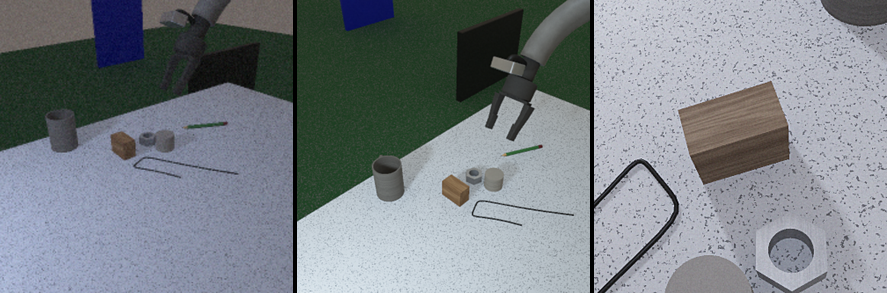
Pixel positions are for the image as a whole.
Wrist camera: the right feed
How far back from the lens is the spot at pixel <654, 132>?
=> 32 centimeters
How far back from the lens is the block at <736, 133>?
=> 27 centimeters
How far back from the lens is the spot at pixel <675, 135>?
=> 32 centimeters
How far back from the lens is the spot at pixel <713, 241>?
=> 28 centimeters
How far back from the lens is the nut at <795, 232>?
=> 27 centimeters
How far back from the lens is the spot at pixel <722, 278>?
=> 24 centimeters
